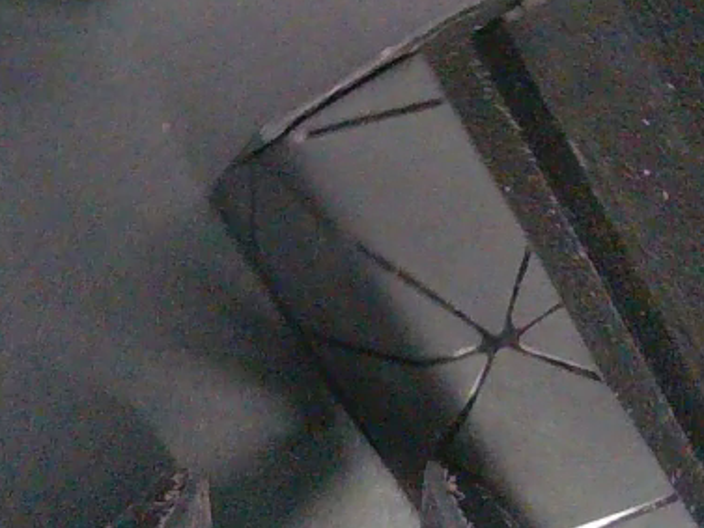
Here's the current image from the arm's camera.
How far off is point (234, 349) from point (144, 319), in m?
around 0.013 m
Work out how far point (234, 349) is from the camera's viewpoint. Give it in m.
around 0.103 m
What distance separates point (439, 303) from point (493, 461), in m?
around 0.021 m
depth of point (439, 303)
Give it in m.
around 0.085 m
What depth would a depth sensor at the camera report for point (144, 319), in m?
around 0.098 m
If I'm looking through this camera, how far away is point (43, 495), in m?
around 0.091 m
